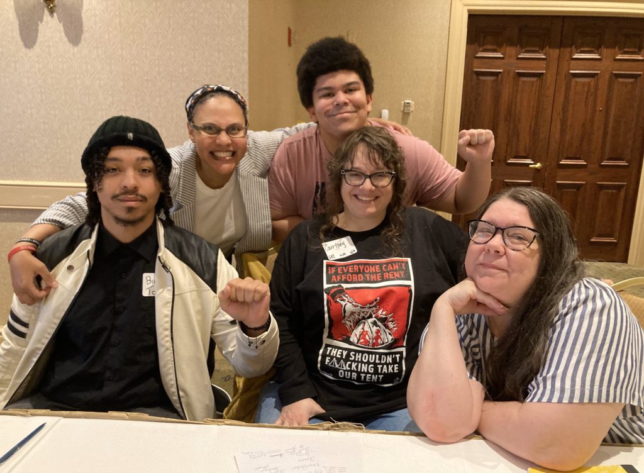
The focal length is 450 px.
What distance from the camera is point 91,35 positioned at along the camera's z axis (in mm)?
2559

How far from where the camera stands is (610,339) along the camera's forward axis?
89 cm

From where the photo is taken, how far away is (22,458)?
2.85 ft

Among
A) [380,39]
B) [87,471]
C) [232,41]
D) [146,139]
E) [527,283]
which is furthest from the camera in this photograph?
[380,39]

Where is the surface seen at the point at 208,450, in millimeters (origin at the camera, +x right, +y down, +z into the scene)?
(-232, 437, 911)

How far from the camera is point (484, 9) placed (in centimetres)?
429

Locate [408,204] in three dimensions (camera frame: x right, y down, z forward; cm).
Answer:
(34, -13, 175)

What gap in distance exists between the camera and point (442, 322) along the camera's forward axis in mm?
1072

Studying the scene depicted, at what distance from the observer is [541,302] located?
39.0 inches

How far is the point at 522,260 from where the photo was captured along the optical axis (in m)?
1.00

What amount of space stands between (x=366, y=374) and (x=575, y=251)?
0.70m

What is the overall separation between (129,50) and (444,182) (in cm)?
193

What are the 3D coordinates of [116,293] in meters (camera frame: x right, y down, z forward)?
(-0.65, 0.18, 1.42)

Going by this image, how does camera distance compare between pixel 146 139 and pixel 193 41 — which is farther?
pixel 193 41

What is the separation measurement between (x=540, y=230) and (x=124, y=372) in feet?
4.09

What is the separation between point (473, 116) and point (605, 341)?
4159mm

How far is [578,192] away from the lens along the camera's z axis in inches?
189

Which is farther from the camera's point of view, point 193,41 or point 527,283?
point 193,41

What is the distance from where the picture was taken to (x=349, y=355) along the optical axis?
1.40m

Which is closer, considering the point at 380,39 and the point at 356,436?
the point at 356,436

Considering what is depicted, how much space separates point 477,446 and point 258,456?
1.52 ft

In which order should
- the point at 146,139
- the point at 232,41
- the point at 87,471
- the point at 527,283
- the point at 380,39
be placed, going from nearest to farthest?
the point at 87,471 < the point at 527,283 < the point at 146,139 < the point at 232,41 < the point at 380,39

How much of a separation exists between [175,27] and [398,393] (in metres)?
2.26
